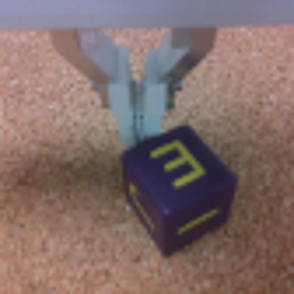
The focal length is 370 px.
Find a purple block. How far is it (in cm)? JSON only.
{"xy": [176, 187], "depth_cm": 14.0}
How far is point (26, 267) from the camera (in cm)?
16.0
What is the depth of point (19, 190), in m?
0.185
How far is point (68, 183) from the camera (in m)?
0.187
